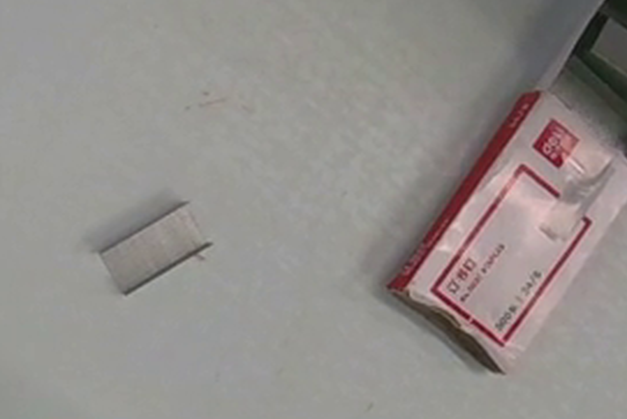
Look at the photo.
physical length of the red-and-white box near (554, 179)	6.6 cm.
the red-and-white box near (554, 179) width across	3.9 cm.
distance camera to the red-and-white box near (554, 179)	23.5 cm.
